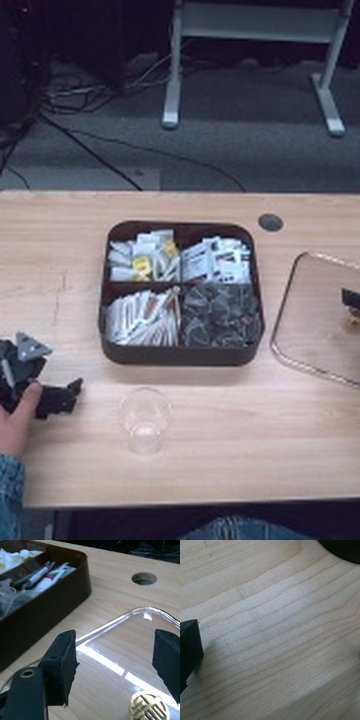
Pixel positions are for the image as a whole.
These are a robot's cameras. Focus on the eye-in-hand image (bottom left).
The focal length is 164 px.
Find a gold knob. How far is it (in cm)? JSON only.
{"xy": [149, 706], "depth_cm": 14.3}
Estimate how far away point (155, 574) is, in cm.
33.2
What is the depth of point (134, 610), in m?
0.27
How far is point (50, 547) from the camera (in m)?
0.33
